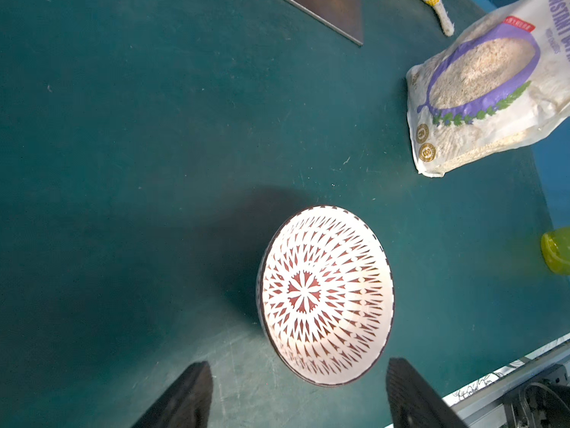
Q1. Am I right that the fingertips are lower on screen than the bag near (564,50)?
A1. Yes.

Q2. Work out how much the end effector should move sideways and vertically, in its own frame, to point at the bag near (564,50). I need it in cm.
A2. 24.7 cm right, then 11.0 cm up.

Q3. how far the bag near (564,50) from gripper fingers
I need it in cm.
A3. 34.7 cm.

